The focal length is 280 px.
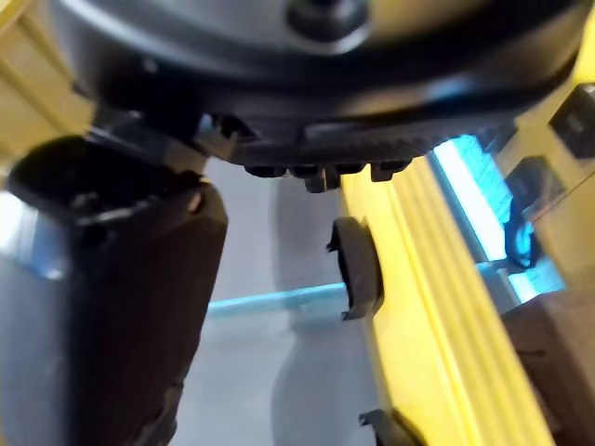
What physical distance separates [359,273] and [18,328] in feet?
0.956

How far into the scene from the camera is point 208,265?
8.3 cm

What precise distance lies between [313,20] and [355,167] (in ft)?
0.210

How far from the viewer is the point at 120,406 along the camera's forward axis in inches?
2.59

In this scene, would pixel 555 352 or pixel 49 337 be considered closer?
pixel 49 337

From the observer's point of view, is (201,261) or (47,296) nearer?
(47,296)

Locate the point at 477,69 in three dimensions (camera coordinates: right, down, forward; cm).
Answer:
(2.9, -2.6, 4.6)

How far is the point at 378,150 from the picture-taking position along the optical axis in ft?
0.233

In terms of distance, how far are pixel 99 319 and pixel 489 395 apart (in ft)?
0.687

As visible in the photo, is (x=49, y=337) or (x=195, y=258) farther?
(x=195, y=258)

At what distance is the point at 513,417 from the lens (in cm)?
16.3

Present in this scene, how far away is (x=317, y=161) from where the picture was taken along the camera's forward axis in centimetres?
8.0

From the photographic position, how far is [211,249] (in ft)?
0.266

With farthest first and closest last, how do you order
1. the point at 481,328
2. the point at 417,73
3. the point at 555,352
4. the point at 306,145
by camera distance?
the point at 555,352
the point at 481,328
the point at 306,145
the point at 417,73

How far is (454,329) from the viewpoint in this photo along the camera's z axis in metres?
0.189

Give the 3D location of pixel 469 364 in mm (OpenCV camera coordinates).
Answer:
(106, 88, 178)

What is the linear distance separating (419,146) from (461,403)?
0.180 m

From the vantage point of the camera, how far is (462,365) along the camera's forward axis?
179 millimetres

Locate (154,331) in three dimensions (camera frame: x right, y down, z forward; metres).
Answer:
(-0.036, 0.026, 0.068)

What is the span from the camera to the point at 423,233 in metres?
0.220

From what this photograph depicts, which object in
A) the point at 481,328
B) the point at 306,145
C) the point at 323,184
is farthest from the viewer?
the point at 481,328

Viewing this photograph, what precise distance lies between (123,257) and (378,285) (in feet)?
0.975

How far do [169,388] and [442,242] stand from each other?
0.198m
